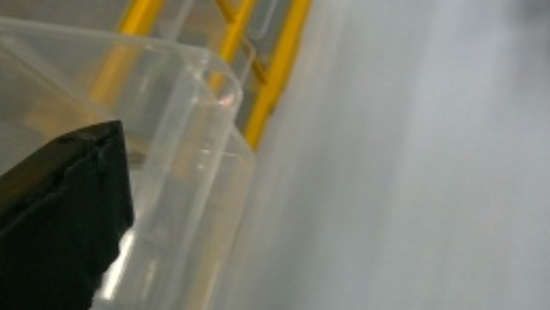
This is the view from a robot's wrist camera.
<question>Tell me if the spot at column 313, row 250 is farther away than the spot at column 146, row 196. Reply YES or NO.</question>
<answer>YES.</answer>
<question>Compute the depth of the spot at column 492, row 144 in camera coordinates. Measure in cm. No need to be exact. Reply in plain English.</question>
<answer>The spot at column 492, row 144 appears at a camera distance of 38 cm.</answer>
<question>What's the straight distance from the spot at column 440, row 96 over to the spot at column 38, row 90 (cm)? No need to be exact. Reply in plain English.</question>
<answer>Measured point to point, the spot at column 440, row 96 and the spot at column 38, row 90 are 34 cm apart.</answer>
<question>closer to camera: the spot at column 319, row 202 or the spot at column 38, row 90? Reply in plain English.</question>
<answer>Weighing the spot at column 319, row 202 against the spot at column 38, row 90 for camera distance, the nearer is the spot at column 38, row 90.</answer>
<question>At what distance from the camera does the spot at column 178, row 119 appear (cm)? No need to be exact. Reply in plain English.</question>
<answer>The spot at column 178, row 119 is at a depth of 11 cm.</answer>
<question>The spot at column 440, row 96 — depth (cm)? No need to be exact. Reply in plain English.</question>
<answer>In this image, the depth of the spot at column 440, row 96 is roughly 41 cm.</answer>
